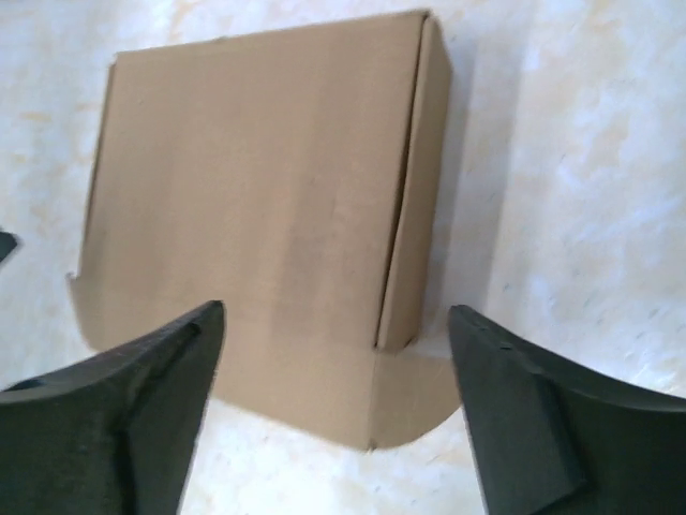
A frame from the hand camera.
1. What's the distance to the point at (x=359, y=156) from the camera position? Answer in m. Format: JSON
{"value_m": 0.230}
2. What's the distance to the point at (x=498, y=269) from the camera position? Answer in m. Format: JSON
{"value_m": 0.254}
3. What's the distance to the point at (x=644, y=364) from the camera position? Answer in m. Format: JSON
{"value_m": 0.219}
4. What's the distance to the point at (x=283, y=341) from the camera position? Answer in m. Format: JSON
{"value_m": 0.244}
5. What's the distance to the point at (x=596, y=99) from the camera position? Answer in m. Format: JSON
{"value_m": 0.236}
6. What's the distance to the point at (x=62, y=319) from the camera position? Answer in m. Format: JSON
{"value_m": 0.440}
7. Depth estimate for the point at (x=228, y=495), please. Answer in m. Format: JSON
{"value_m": 0.331}
